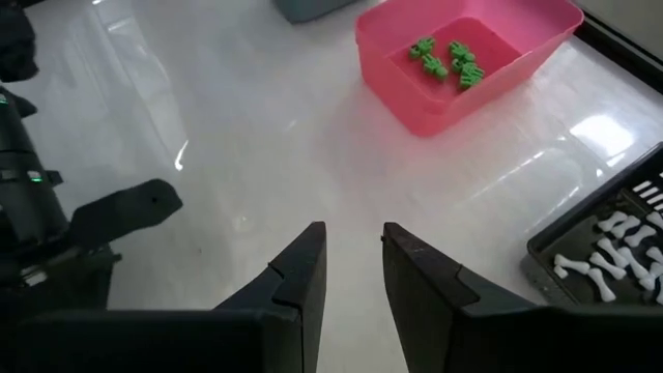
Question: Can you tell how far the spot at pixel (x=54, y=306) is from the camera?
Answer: Somewhere near 7.7 in.

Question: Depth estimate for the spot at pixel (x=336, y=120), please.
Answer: Somewhere near 13.7 in.

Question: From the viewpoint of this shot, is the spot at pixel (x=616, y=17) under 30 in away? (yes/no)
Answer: yes

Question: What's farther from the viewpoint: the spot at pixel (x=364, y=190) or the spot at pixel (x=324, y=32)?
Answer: The spot at pixel (x=324, y=32) is further away.

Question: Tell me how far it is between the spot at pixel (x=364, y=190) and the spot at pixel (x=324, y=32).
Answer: About 8.3 in apart.

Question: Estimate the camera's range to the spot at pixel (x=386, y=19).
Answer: 13.2 in from the camera.

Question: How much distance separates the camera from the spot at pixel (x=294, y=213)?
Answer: 12.0 in or so.

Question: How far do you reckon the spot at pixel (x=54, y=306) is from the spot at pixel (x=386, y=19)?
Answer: It comes to 13.8 in.

